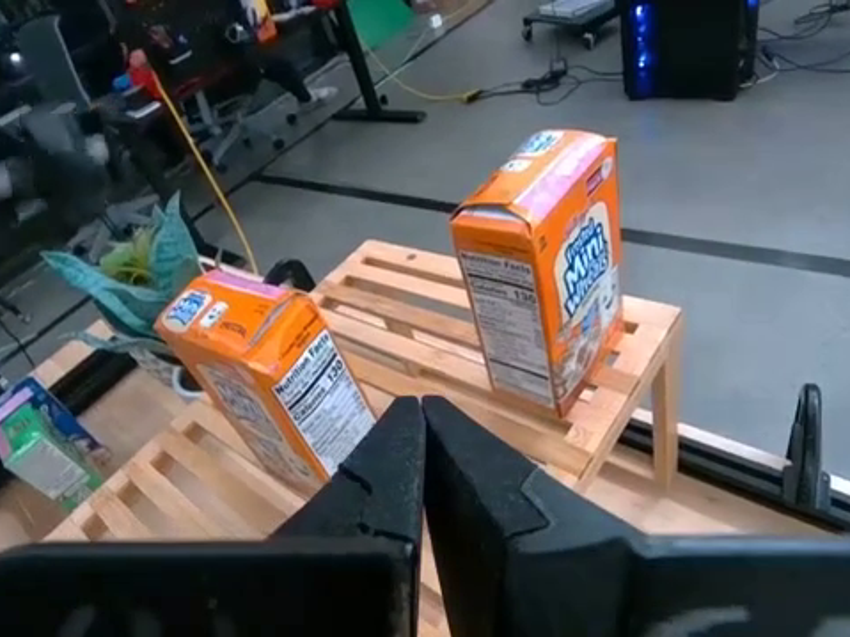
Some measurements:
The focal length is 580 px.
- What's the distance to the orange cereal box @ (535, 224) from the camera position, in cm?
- The orange cereal box @ (535, 224) sits 22.5 cm from the camera.
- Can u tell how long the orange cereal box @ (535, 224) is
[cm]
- Along its longest axis, the orange cereal box @ (535, 224) measures 13.0 cm.
